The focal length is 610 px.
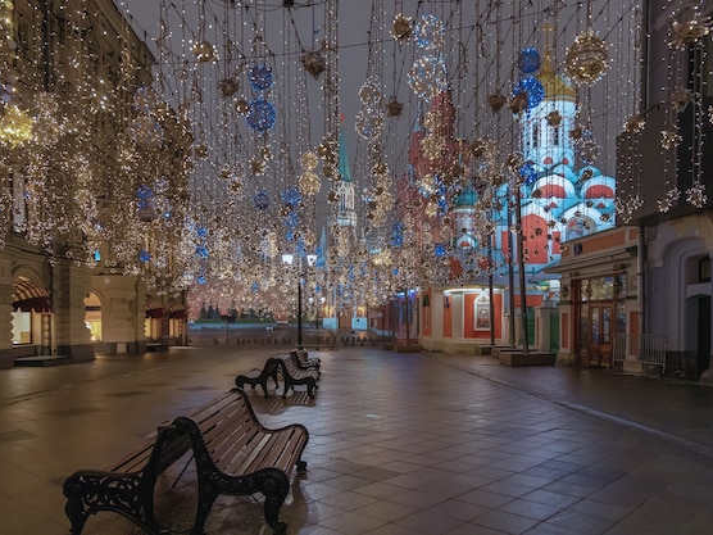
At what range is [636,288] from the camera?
790 inches

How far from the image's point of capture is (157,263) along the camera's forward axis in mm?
32300

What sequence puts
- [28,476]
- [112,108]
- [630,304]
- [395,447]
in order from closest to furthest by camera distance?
[28,476], [395,447], [112,108], [630,304]

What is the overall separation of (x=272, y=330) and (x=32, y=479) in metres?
71.5

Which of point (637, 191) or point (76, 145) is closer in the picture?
point (637, 191)

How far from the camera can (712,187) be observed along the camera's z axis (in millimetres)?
15724

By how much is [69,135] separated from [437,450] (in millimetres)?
17532

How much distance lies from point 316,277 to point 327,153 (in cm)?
3793

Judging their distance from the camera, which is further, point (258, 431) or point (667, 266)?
point (667, 266)

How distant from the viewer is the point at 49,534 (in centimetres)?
538

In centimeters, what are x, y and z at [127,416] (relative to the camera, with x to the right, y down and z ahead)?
(-439, 285, 1177)

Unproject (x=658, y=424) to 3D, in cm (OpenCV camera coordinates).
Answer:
(523, 271, 1044)

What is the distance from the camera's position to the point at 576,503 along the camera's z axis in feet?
20.0

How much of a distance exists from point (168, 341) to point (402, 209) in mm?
20995

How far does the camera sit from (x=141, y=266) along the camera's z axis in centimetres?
3405

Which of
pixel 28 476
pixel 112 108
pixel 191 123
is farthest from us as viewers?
pixel 112 108

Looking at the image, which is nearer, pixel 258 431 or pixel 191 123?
pixel 258 431

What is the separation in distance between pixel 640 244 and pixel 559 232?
71.0 ft

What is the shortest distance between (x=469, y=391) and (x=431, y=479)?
893 centimetres

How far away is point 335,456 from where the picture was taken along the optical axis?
8179 millimetres

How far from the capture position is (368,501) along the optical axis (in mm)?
6221

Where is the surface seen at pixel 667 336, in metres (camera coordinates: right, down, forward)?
(9.60, 2.14, 18.62)

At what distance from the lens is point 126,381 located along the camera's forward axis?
1881 cm
